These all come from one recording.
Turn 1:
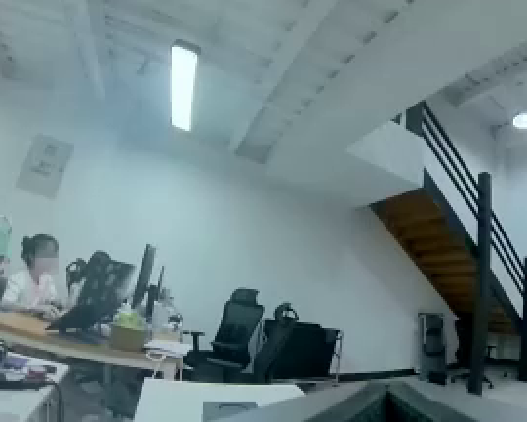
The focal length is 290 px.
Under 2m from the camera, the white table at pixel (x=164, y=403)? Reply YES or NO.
YES
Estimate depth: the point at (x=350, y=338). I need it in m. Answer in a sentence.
It's about 4.91m away.
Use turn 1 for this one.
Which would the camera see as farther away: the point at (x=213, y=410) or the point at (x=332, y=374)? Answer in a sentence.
The point at (x=332, y=374) is more distant.
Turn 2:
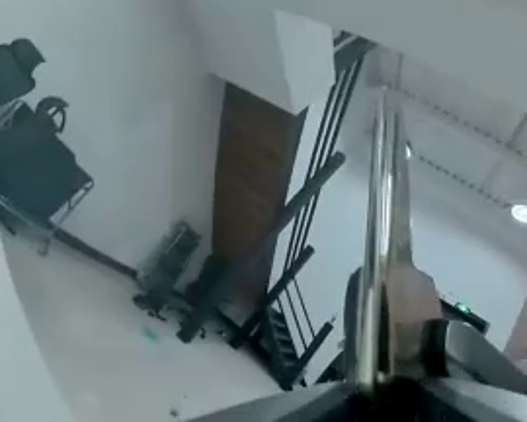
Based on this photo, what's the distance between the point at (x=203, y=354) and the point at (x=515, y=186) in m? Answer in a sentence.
I get 8.84m.
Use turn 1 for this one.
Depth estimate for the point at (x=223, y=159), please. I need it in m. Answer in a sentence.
The depth is 4.95m.
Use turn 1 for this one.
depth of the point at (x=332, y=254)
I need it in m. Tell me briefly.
Maybe 5.20m.
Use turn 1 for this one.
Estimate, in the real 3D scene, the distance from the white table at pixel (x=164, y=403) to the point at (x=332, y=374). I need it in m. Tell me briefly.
Approximately 4.04m.
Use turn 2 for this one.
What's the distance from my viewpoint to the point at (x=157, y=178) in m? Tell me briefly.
5.14m.
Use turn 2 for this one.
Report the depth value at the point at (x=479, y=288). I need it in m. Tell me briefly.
6.98m or so.
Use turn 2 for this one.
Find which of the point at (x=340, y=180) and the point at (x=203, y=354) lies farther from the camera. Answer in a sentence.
The point at (x=340, y=180) is the more distant one.
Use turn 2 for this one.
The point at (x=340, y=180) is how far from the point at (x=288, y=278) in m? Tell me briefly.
Close to 3.37m.
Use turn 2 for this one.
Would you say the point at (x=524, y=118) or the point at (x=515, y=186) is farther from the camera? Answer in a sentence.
That would be the point at (x=515, y=186).
